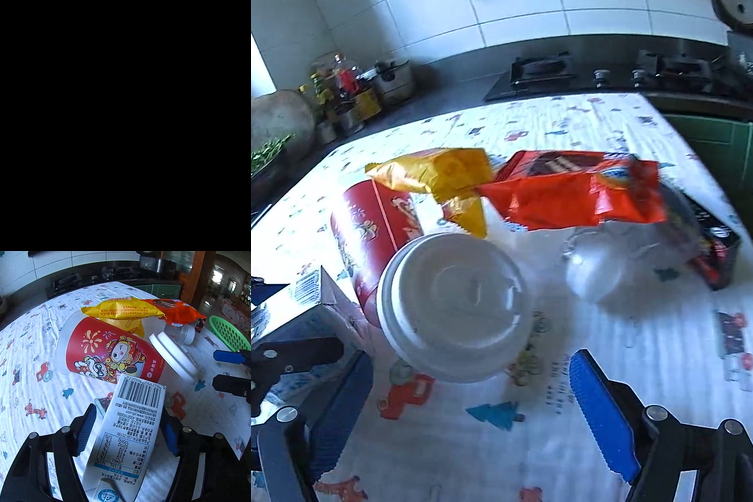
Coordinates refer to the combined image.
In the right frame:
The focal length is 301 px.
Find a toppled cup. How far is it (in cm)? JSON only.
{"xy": [420, 284], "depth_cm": 15.7}
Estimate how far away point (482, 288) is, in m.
0.169
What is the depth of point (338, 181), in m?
0.506
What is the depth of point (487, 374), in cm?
15.4
